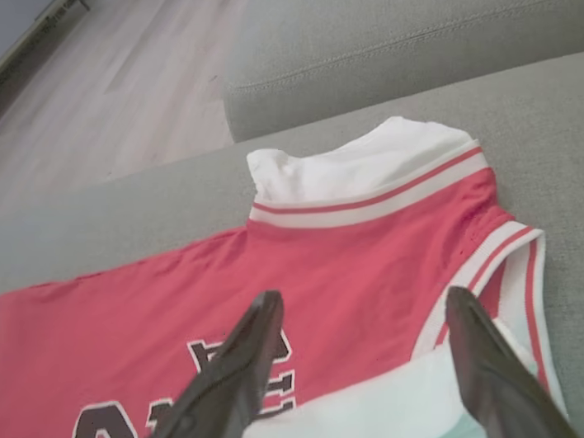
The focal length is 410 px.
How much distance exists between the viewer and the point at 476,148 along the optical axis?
22.3 cm

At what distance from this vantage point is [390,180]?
24.2 cm

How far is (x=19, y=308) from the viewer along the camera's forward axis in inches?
14.33

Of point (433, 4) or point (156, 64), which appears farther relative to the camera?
point (156, 64)

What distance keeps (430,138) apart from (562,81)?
12.6cm

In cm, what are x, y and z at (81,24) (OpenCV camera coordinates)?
(-126.0, -117.0, 280.3)

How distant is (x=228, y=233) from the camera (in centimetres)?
30.6

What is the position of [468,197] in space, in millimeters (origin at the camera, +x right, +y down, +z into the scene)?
(100, -13, 222)

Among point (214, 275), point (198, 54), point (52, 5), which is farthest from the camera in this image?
point (52, 5)

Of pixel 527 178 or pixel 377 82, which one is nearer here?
pixel 527 178

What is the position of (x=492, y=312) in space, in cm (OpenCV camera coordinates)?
(9.9, 4.5, 18.5)

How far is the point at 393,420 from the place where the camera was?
15.4cm

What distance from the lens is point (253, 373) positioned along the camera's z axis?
82 millimetres

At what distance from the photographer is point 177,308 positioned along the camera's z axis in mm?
288

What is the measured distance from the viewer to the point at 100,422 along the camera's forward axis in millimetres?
258

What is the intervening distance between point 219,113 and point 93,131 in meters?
0.605

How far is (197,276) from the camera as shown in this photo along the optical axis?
300 mm

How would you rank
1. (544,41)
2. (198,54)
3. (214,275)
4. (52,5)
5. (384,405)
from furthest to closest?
1. (52,5)
2. (198,54)
3. (544,41)
4. (214,275)
5. (384,405)

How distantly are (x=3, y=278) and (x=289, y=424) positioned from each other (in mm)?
396

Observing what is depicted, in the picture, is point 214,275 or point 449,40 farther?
point 449,40

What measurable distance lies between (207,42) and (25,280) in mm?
1499

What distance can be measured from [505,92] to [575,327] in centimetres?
19.5

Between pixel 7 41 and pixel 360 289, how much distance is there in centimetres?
283.1
